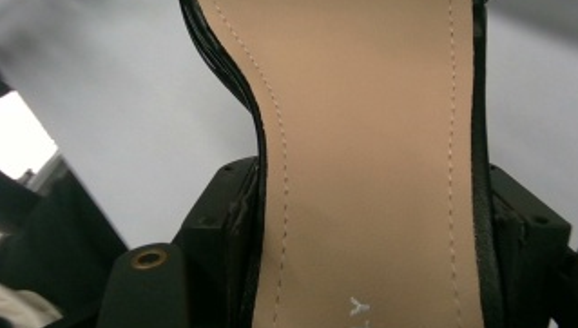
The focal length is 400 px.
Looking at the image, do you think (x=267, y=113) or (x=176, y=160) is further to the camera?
(x=176, y=160)

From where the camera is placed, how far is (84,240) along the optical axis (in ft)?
1.294

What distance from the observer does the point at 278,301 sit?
71 millimetres

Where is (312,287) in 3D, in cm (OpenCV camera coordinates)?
(0.4, 2.2, 7.0)

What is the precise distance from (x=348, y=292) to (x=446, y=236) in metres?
0.020

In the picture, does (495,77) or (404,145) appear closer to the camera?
(404,145)

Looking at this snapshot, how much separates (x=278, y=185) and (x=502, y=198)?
0.044 metres

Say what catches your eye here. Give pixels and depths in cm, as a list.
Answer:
- sandal [365, 164]: 7.4 cm

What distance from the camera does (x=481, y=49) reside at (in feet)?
0.252

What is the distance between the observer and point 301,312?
6.9 centimetres

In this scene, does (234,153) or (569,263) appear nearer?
(569,263)

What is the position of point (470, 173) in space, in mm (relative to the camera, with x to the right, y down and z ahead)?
(34, 2, 72)

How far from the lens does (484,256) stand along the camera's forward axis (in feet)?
0.223

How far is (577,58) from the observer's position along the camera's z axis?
0.589ft

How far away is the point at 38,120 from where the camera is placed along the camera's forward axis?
13.64 inches

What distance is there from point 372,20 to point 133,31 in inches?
11.69

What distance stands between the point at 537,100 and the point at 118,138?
0.272 m

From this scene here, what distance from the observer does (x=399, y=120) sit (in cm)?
7.5
